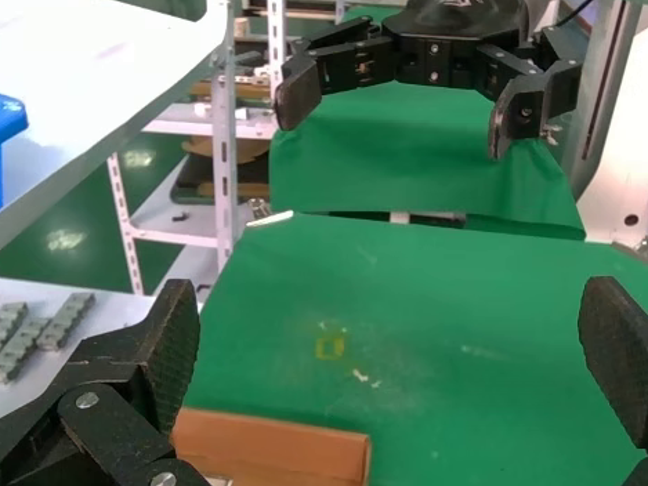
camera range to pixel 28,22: 67 centimetres
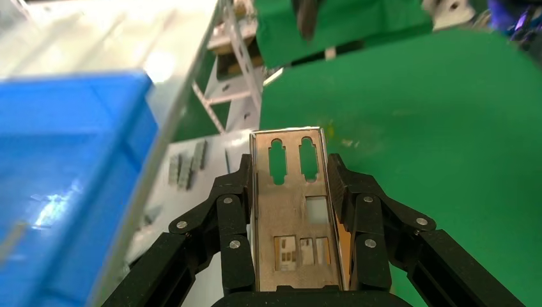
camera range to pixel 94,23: 56 centimetres
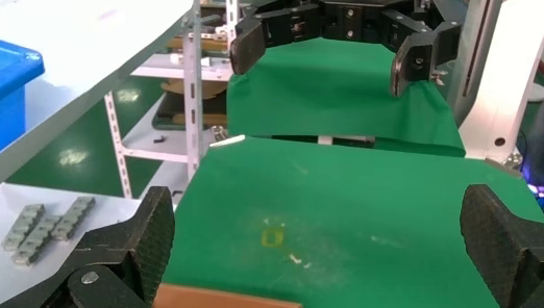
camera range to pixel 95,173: 219 centimetres
